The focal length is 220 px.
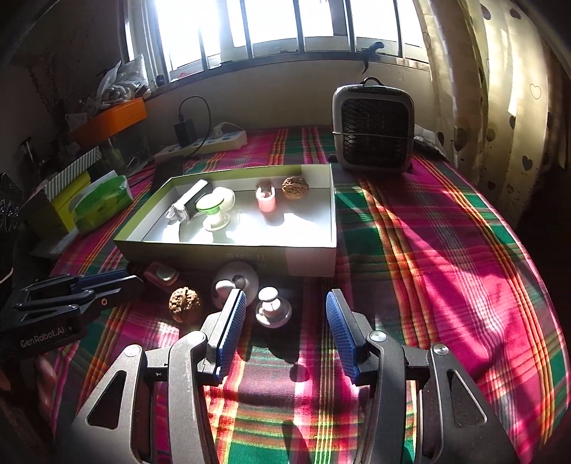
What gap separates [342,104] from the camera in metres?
0.25

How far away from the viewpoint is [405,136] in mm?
245

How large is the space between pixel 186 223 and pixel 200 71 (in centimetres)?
59.3

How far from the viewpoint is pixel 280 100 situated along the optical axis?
20.40 inches

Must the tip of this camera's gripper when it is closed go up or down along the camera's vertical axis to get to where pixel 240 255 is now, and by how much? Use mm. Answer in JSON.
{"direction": "up", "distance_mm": 23}

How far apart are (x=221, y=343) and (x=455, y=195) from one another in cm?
34.6

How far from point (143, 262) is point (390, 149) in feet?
1.14

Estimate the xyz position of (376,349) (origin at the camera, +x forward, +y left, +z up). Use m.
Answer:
(0.071, -0.035, -0.041)

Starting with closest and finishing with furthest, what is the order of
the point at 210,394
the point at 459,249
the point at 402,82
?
the point at 210,394
the point at 459,249
the point at 402,82

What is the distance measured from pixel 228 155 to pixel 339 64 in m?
0.39

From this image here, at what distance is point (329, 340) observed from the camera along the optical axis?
14.0 centimetres

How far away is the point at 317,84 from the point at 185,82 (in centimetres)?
39.2

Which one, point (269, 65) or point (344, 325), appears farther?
point (269, 65)

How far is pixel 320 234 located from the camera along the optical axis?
219 millimetres

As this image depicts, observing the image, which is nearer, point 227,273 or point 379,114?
point 227,273

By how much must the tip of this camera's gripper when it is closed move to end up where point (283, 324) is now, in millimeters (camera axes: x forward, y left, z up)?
(16, 1, -23)

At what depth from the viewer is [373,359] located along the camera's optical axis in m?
0.07

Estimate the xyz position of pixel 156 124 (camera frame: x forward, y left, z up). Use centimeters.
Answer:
(56.2, 41.9, 37.8)

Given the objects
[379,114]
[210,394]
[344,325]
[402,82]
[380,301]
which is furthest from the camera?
[402,82]

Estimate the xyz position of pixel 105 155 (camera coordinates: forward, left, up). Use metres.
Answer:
(0.445, 0.518, 0.243)

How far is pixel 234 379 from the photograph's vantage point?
12.5cm

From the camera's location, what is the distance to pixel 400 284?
16.4cm

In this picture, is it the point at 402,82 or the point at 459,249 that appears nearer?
the point at 459,249

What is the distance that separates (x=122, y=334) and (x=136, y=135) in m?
0.65

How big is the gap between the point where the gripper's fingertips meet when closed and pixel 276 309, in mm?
20

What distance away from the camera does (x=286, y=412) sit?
0.10 meters

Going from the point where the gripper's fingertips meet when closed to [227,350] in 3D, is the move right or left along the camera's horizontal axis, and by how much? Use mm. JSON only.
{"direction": "left", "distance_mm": 24}
